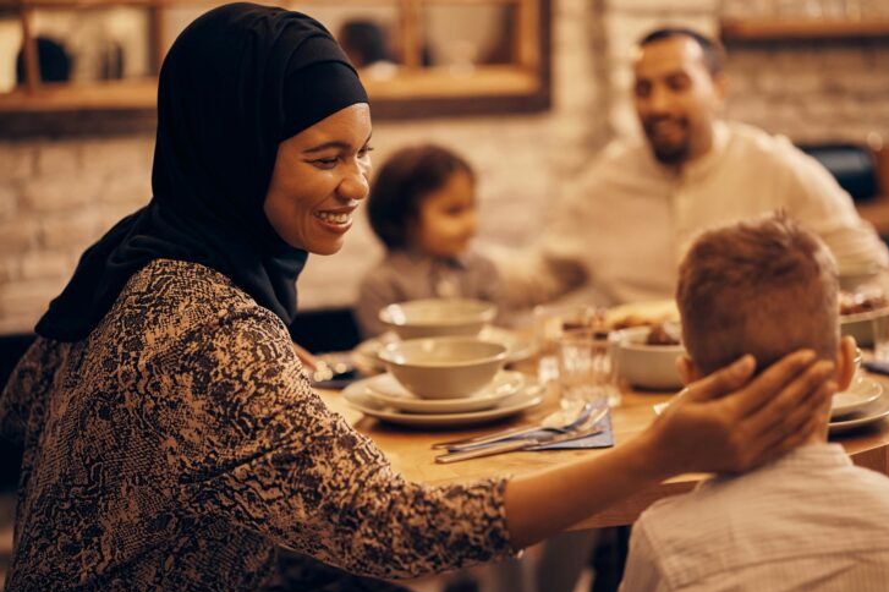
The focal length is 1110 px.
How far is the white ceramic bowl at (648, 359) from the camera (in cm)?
179.3
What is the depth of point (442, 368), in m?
1.659
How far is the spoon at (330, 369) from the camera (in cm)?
199.0
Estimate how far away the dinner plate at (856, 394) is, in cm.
159.4
